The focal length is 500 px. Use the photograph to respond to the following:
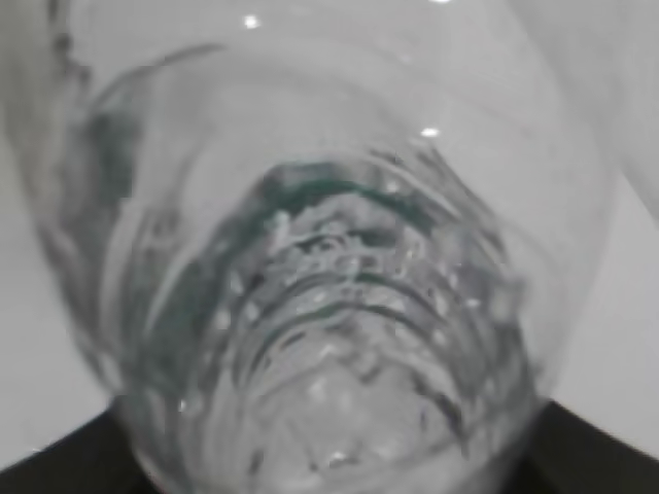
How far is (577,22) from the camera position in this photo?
48.9cm

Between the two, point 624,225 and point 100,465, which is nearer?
point 100,465

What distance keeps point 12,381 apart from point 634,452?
267mm

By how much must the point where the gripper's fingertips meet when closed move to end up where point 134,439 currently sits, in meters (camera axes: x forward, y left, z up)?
(-0.048, 0.027, -0.005)

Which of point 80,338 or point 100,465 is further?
point 80,338

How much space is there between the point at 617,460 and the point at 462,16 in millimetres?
518

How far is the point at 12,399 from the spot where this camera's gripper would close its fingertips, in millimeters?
202

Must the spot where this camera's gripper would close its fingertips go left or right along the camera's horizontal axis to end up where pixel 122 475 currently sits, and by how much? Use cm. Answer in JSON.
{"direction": "left", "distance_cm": 2.4}

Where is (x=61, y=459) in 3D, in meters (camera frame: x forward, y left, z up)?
(0.066, 0.035, -0.030)

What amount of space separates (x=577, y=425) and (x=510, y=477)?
13 mm

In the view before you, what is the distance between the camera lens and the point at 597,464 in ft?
0.208

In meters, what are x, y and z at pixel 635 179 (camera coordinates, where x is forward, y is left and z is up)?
(0.478, -0.286, 0.045)

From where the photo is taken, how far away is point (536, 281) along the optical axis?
0.386 meters

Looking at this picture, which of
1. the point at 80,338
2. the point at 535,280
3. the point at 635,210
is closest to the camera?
the point at 80,338

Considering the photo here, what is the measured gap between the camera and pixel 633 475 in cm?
6.0

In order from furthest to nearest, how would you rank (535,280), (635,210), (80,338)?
1. (635,210)
2. (535,280)
3. (80,338)

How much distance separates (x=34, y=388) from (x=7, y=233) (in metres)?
0.086

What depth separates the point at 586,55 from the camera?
0.490 meters

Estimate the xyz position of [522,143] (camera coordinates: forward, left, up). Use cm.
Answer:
(45.7, -17.2, 7.6)

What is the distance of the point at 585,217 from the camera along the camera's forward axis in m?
0.439

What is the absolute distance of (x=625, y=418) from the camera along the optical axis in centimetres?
35.5

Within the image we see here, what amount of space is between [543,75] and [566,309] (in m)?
0.258

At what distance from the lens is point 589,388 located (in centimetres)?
35.7

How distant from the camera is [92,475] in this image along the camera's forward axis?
62 millimetres

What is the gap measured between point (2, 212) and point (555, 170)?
16.60 inches

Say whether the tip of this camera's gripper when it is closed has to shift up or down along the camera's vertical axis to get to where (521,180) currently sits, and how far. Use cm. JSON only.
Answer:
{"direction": "up", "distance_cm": 6.6}

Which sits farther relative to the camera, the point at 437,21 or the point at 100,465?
the point at 437,21
